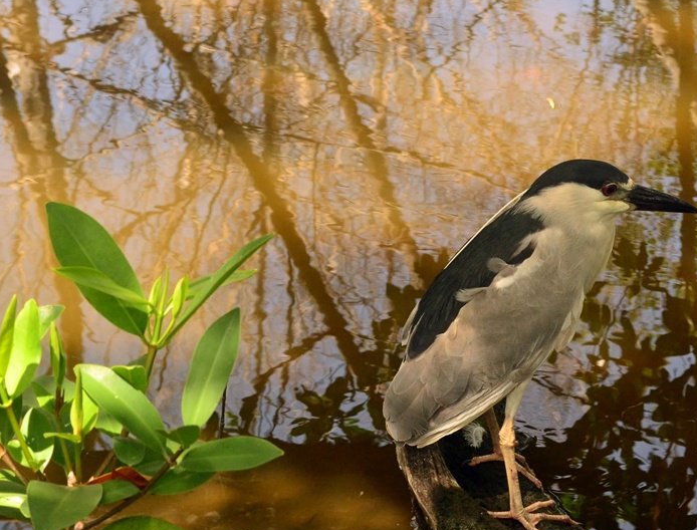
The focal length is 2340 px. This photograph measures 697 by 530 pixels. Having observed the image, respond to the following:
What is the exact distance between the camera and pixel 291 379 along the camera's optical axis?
7704mm

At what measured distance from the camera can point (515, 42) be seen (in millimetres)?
12363

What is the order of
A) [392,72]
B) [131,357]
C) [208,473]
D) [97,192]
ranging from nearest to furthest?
[208,473], [131,357], [97,192], [392,72]

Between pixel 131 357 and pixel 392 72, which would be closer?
pixel 131 357

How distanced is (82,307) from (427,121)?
9.64 ft

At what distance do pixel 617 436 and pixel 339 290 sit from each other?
168 cm

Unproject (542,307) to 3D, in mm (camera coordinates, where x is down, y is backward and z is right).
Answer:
(118, -6468, 538)

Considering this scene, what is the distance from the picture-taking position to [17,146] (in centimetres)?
1029

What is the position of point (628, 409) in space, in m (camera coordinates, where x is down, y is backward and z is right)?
(0.46, -7.42, 0.89)

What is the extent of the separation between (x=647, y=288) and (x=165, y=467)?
176 inches

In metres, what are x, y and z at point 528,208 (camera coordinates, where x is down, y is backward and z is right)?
(-0.16, -6.60, 0.51)

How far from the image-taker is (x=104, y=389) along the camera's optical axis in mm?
4306

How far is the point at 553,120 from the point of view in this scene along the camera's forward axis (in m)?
11.0

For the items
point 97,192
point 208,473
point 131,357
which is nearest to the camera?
point 208,473

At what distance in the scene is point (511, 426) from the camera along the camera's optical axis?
6344 mm

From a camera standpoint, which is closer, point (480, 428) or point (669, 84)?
point (480, 428)

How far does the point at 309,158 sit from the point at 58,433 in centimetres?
606

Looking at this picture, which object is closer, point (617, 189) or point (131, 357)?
point (617, 189)

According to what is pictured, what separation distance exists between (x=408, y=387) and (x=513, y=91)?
5363 millimetres

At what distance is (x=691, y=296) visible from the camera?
333 inches

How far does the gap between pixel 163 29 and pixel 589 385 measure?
5.15 meters

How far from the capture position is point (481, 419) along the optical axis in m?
7.47

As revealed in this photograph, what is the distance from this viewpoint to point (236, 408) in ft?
24.3
